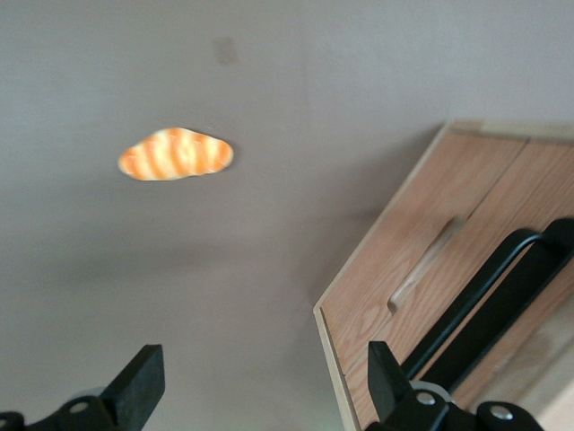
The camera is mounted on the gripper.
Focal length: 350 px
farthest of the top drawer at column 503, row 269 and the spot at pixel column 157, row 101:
the spot at pixel column 157, row 101
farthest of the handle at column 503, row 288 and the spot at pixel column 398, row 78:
the spot at pixel column 398, row 78
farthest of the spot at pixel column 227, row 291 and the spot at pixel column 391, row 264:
the spot at pixel column 227, row 291
